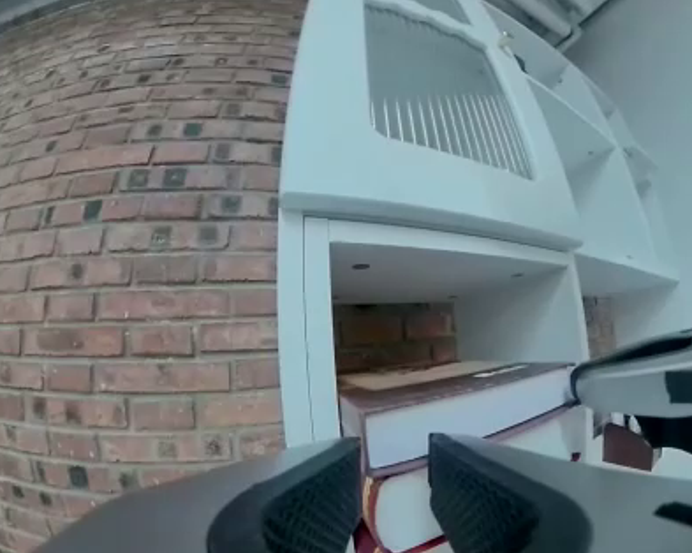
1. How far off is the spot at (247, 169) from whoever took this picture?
19.8 in
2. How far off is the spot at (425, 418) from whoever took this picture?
4.2 in
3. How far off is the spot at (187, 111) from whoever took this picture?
20.0 in
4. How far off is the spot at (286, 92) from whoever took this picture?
22.6 in
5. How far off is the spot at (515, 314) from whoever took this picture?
11.6 in
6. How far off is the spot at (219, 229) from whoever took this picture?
18.2 in
